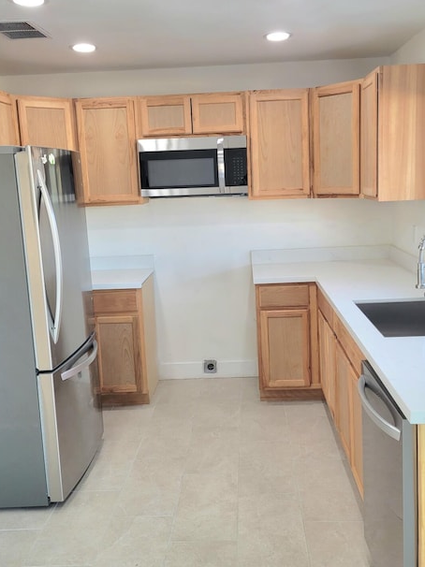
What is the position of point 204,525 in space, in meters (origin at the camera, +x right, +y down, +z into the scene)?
(-0.04, 1.10, 2.60)

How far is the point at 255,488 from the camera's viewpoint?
9.44 feet

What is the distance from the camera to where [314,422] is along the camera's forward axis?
3594mm

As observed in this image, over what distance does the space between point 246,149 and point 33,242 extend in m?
1.77

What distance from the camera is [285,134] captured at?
379cm

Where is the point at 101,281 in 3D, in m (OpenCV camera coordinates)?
(-0.77, -0.02, 3.92)

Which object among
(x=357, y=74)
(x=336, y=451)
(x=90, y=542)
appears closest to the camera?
(x=90, y=542)

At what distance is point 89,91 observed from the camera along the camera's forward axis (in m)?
4.08

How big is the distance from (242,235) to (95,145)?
4.15 feet

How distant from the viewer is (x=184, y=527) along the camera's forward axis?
2597mm

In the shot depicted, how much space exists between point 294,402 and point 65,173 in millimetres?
2179

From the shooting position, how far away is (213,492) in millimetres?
2870

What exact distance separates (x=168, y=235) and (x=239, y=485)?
2.02 meters

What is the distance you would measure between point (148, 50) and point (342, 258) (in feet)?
6.61

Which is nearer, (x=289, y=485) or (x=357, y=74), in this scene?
(x=289, y=485)

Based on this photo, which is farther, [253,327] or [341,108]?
[253,327]

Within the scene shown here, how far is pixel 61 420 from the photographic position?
2.78m

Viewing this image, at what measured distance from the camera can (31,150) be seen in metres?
2.50

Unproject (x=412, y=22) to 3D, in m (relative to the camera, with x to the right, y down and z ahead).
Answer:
(1.08, -1.41, 2.98)

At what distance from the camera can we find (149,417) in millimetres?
3803

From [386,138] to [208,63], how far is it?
148cm

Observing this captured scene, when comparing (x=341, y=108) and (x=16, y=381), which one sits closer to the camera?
(x=16, y=381)

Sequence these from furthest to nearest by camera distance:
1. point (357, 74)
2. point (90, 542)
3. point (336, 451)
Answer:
point (357, 74) → point (336, 451) → point (90, 542)
